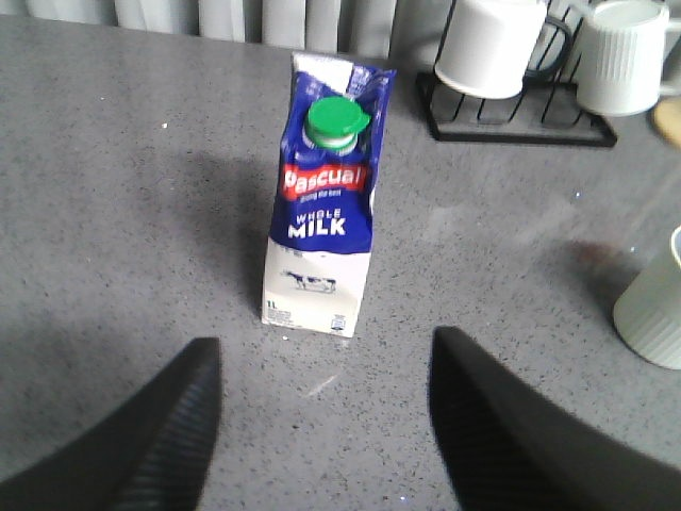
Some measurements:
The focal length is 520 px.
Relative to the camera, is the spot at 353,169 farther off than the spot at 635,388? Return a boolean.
false
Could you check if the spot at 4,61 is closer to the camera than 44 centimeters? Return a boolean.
false
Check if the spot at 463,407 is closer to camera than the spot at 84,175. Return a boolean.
true
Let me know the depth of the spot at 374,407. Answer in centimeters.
Roughly 37.8 centimeters from the viewpoint.
